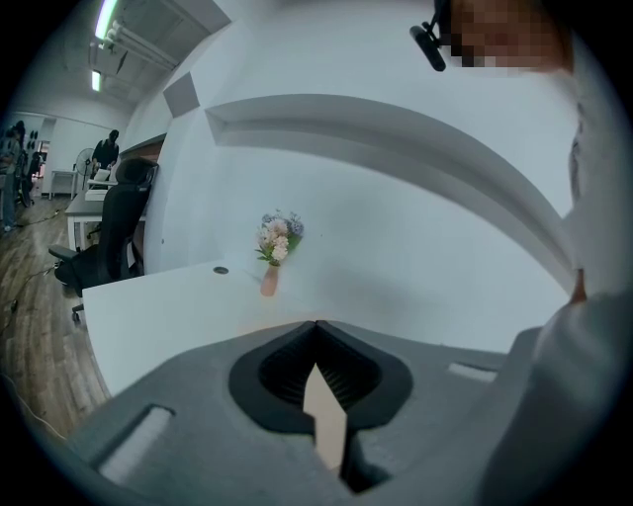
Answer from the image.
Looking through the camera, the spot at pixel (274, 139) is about 57.3 centimeters away.
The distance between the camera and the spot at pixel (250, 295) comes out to 52.6 centimeters.
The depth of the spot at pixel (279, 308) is 51.5 centimeters.
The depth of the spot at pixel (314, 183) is 54.7 centimeters.
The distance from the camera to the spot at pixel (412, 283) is 48.4 centimeters.
